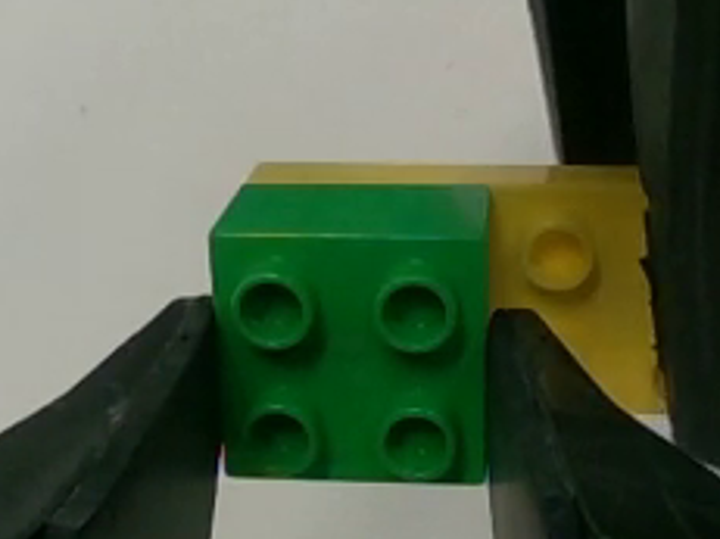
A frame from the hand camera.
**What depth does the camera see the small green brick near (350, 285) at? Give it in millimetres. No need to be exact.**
135

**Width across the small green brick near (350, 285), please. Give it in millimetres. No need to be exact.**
29

